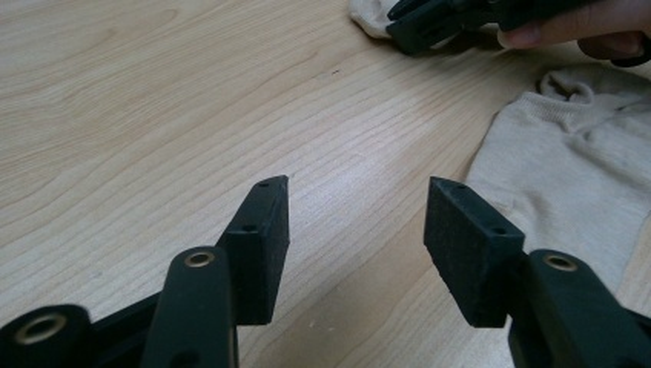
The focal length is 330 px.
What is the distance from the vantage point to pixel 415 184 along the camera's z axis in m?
0.166

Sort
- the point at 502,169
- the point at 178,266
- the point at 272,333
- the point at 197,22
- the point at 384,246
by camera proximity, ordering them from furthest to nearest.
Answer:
the point at 197,22 > the point at 502,169 > the point at 384,246 > the point at 272,333 > the point at 178,266

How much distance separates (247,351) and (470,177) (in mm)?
130

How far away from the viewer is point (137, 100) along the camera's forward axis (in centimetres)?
18.3

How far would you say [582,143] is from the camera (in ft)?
0.579

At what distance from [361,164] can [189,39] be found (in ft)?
0.469

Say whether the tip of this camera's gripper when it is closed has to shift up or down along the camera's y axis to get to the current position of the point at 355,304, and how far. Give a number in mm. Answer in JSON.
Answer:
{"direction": "down", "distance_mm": 41}

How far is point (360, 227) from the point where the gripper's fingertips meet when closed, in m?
0.040

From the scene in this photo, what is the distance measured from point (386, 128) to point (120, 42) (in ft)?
0.574

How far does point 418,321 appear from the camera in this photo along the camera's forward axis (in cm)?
13.1

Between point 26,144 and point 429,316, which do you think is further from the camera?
point 26,144

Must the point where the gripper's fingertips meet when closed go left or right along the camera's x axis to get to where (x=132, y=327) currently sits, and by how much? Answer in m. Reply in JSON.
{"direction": "left", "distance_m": 0.046}

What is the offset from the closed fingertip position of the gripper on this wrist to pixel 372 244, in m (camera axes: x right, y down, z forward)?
(0.011, 0.019, 0.034)

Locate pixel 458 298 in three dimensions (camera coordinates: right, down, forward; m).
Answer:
(0.033, 0.028, 0.083)

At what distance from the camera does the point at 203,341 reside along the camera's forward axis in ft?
0.157

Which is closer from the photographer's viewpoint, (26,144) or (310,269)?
(310,269)

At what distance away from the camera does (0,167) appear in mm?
155

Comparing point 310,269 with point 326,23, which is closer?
point 310,269

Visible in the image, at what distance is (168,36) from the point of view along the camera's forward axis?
215 mm

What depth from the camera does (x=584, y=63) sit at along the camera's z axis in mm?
210

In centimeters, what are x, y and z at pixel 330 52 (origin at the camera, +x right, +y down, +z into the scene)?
(0.3, -8.6, 21.6)

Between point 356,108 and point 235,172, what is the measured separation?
0.078 metres

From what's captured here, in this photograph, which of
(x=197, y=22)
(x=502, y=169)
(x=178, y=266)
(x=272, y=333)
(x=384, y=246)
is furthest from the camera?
(x=197, y=22)

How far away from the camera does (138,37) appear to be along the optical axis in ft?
0.695

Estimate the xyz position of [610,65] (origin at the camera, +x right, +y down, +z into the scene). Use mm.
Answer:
(180, -76, 209)

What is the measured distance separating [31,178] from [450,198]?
7.12 inches

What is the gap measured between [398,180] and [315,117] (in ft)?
0.190
